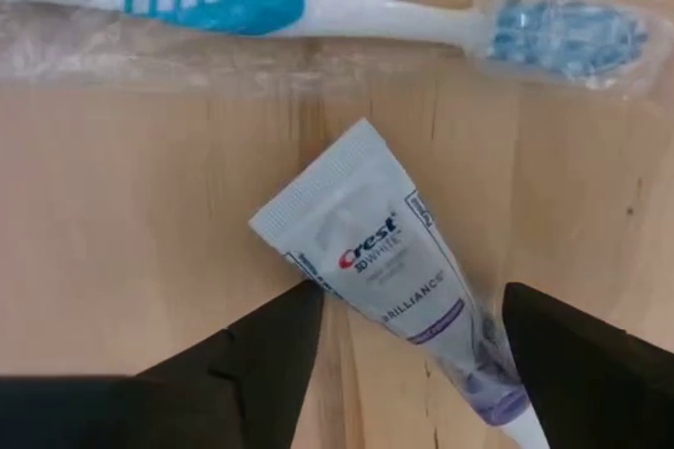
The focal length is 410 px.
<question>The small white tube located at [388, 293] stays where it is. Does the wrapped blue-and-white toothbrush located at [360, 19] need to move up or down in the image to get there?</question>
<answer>Down.</answer>
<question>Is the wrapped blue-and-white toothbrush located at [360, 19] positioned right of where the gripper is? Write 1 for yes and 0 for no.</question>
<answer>0</answer>
